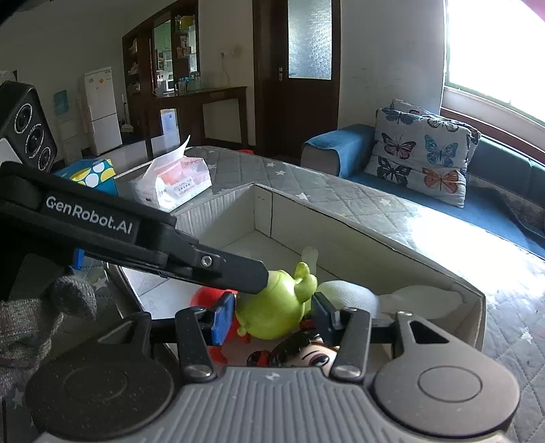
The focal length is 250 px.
1. Please determine whether pixel (x=381, y=248) is closer to the camera than pixel (x=313, y=69).
yes
2. The desk @ (x=341, y=201) is how far from the camera? Answer in a sentence.
Looking through the camera, the desk @ (x=341, y=201) is about 0.4 m away.
3. Quick sanity check: pixel (x=385, y=65) more than 0.6 m out from the camera?
yes
4. Now find how far the open cardboard box @ (x=352, y=250) is from the desk @ (x=341, y=201). Answer in a sentence.
Between the desk @ (x=341, y=201) and the open cardboard box @ (x=352, y=250), the distance is 0.2 m.
5. I need to know: is pixel (x=236, y=80) over 1 m from the camera?
yes
